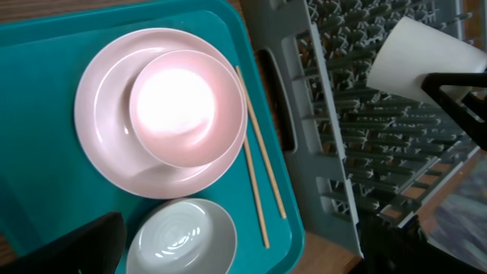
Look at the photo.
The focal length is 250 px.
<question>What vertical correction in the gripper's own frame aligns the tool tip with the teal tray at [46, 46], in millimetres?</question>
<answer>up by 48 millimetres</answer>
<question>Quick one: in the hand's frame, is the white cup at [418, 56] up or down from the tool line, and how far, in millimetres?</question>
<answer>up by 38 millimetres</answer>
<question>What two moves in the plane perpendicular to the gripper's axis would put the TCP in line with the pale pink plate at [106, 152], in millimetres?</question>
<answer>left by 138 millimetres, down by 51 millimetres</answer>
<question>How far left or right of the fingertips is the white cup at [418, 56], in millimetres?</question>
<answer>right by 169 millimetres</answer>
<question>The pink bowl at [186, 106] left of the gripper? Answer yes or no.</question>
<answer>yes</answer>
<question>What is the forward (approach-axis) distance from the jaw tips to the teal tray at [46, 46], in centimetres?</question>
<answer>17.3 centimetres</answer>
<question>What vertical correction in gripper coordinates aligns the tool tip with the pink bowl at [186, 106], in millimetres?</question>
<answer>down by 23 millimetres</answer>
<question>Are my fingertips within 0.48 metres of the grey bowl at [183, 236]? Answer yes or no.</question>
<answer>yes</answer>
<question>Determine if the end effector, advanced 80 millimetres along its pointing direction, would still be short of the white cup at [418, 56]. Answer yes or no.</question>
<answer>yes</answer>
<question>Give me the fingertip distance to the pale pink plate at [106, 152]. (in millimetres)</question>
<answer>207 millimetres</answer>
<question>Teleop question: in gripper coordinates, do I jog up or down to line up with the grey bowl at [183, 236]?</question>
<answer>down</answer>
